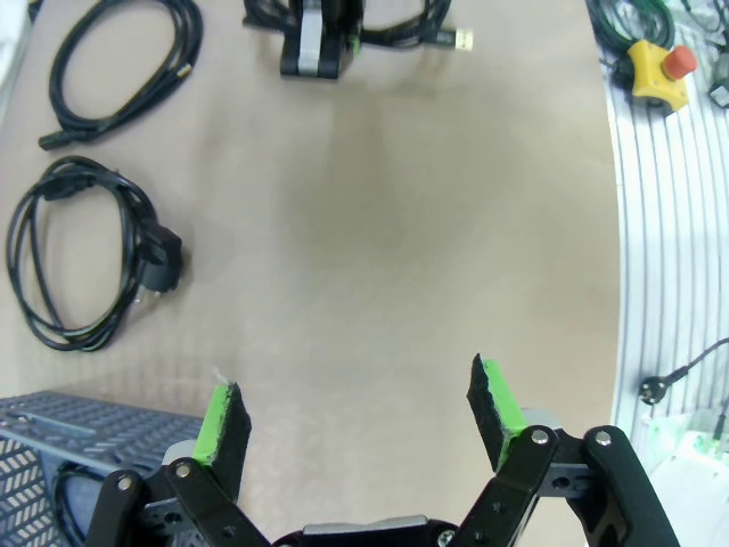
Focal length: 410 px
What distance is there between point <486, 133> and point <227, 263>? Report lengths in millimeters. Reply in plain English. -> Around 215 millimetres.
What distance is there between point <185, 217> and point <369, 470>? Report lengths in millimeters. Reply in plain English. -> Around 233 millimetres.
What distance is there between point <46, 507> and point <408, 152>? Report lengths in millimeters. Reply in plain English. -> Around 466 millimetres.
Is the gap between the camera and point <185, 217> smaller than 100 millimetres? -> No.
